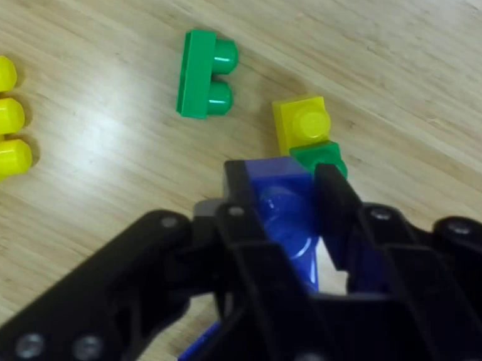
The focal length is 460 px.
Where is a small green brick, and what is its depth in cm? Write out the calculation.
Pixel: (197, 76)
Edge pixels: (203, 118), (213, 32)
Span in the image = sqrt((213 - 203)^2 + (118 - 32)^2) = 87 px
Real span: about 6.3 cm
Depth = focal length * real span / span in the image = 460 * 6.3 / 87 = 33.3 cm
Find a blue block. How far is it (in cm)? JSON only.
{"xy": [282, 194], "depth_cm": 16.0}
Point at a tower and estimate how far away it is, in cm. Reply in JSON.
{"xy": [299, 122], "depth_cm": 32.0}
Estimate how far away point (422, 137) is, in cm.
37.8
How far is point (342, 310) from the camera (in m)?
0.092
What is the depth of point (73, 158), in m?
0.376
